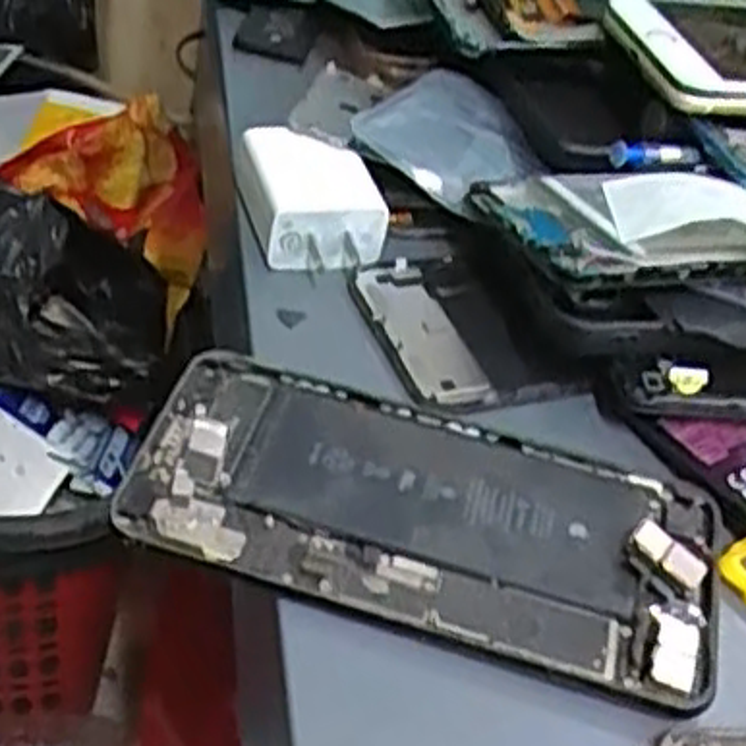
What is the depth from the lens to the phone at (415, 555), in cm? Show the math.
Edges: (132, 458), (717, 640)
True size across the view: about 16.5 cm
Size in the image = sqrt((717 - 132)^2 + (640 - 458)^2) = 613 px
Focal length: about 1150 px
Distance from the camera = focal length * true size / size in the image = 1150 * 16.5 / 613 = 31.0 cm
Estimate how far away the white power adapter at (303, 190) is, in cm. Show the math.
Edges: (241, 201), (386, 202)
True size across the view: about 4.9 cm
Size in the image = sqrt((386 - 241)^2 + (202 - 201)^2) = 145 px
Distance from the camera = focal length * true size / size in the image = 1150 * 4.9 / 145 = 38.9 cm
